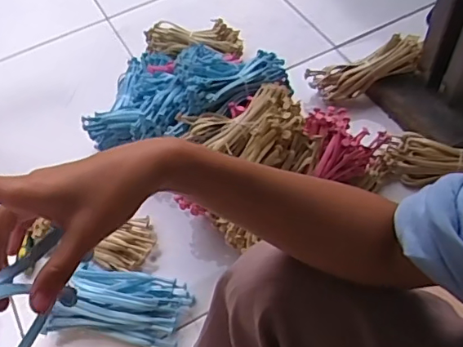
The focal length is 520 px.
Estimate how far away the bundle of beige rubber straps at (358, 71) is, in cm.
100.6
